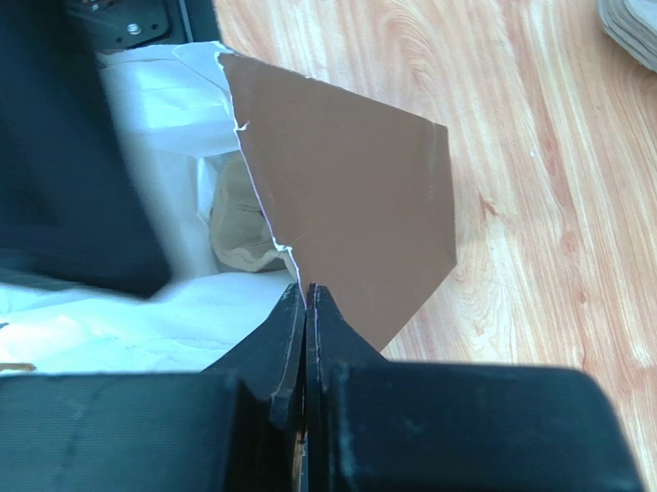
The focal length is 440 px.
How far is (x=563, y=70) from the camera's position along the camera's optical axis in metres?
0.392

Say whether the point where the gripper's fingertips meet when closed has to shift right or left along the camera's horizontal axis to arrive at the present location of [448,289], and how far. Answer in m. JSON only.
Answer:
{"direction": "right", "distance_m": 0.117}

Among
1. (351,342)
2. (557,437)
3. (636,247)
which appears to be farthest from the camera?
(636,247)

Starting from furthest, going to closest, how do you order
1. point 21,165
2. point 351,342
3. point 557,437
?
point 351,342, point 21,165, point 557,437

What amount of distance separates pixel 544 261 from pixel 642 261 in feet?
0.255

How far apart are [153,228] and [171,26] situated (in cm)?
42.9

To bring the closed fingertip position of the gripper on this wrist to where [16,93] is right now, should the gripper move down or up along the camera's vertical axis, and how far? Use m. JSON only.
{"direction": "up", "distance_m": 0.043}

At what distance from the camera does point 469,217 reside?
405mm

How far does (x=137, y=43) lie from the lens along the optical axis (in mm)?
441

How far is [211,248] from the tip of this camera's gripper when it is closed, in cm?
26.7

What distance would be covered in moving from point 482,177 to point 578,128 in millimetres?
89

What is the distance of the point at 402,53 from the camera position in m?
0.412

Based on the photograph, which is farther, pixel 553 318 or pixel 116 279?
pixel 553 318

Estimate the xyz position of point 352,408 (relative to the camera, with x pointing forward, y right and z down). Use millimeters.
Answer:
(33, 2, 12)

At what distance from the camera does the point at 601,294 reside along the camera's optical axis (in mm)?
390

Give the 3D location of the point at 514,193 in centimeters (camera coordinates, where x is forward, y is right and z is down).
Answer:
(39.9, 16.5, -4.7)

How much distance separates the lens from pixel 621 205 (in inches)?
15.22

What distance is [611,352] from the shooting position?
38.9 cm

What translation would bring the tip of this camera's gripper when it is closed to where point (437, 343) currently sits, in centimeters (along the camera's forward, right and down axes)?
(26.1, 10.8, 7.3)

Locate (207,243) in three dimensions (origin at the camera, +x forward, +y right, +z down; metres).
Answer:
(0.397, -0.111, -0.002)

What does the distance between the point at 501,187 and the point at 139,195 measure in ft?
1.200

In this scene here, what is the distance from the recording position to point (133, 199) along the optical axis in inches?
3.63

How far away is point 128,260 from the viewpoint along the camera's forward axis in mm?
90

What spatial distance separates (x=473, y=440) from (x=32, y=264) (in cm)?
7.5

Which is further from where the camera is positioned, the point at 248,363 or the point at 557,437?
the point at 248,363

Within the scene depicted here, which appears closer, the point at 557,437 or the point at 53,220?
the point at 557,437
